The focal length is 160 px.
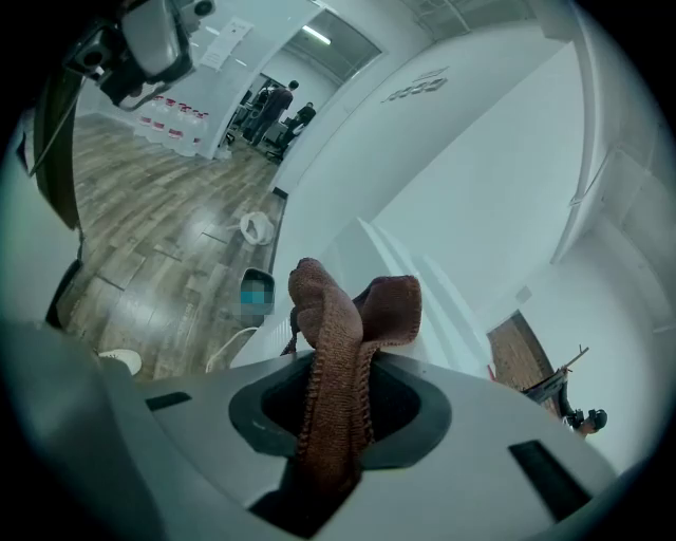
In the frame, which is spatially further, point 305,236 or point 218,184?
point 218,184

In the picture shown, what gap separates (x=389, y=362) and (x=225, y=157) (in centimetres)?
284.0

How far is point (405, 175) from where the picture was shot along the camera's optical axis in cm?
34.9

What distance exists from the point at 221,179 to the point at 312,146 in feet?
3.64

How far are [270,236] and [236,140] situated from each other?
10.345 ft

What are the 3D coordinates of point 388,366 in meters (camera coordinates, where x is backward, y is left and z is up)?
(-0.074, -0.024, -0.048)

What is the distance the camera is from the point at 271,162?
282.2 cm

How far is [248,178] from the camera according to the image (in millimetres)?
1768

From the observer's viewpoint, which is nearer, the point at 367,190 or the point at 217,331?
the point at 367,190

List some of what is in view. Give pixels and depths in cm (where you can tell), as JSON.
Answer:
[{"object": "brown towel", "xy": [407, 280]}, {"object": "cloth", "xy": [348, 308], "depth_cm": 9.6}]

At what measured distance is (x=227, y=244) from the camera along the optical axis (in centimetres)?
99.4

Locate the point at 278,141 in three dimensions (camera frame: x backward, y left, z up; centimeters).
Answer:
(-279.7, 138.4, 291.3)

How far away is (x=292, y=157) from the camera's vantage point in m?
1.67

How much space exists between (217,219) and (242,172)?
4.025 feet

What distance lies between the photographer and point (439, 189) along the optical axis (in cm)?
34.8

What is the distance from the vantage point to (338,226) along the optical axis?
1.685 feet

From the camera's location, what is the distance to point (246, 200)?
1455 mm
